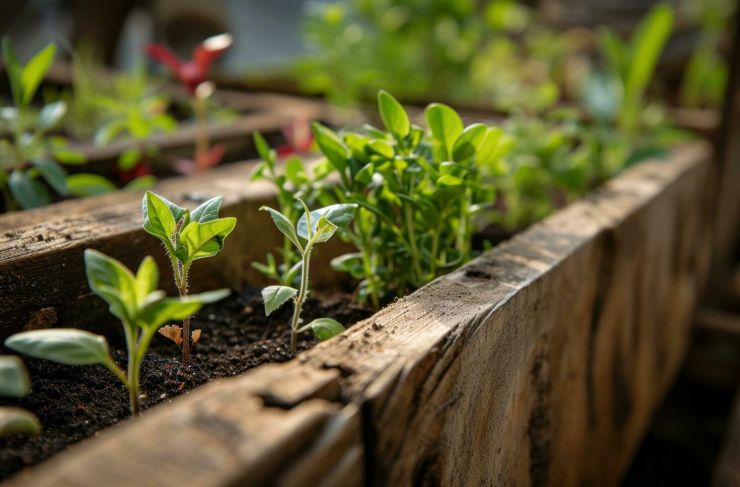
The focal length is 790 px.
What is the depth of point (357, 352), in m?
0.308
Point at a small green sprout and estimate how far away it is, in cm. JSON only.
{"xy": [127, 309], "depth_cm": 28.7}
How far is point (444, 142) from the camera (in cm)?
39.3
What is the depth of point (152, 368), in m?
0.360
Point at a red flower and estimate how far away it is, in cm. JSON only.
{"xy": [195, 61], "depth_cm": 56.9}
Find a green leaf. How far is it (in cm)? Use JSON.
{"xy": [62, 346], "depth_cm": 27.6}
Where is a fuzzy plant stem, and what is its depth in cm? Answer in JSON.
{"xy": [300, 300], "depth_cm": 35.0}
